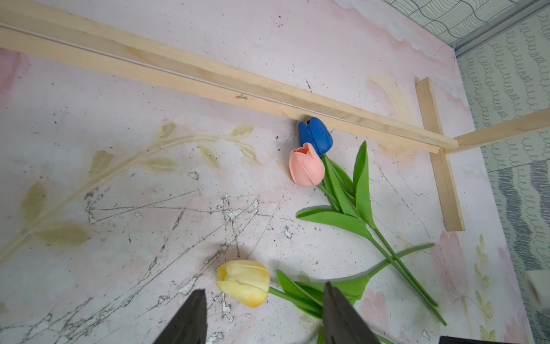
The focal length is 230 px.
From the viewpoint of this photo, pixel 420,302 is 325 mm away.
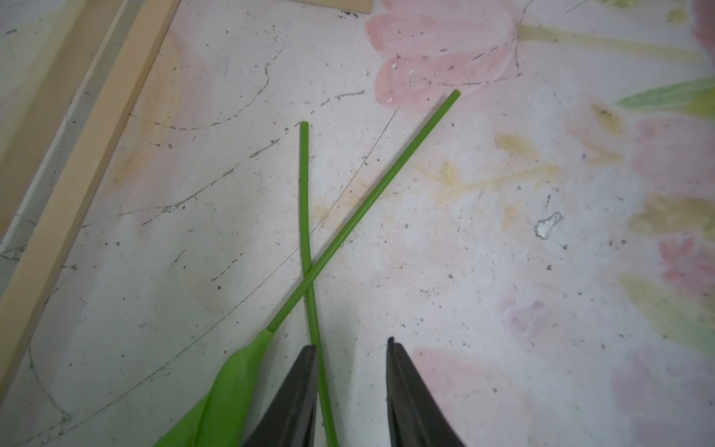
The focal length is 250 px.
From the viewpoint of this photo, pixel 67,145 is 160 mm away.
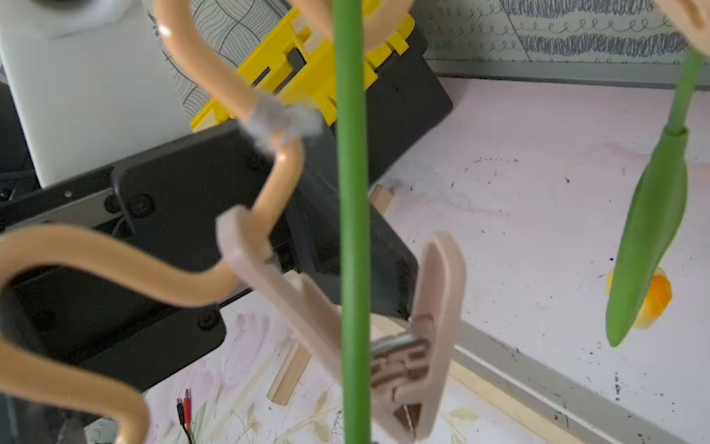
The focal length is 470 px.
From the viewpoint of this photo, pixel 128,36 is 137 mm away.
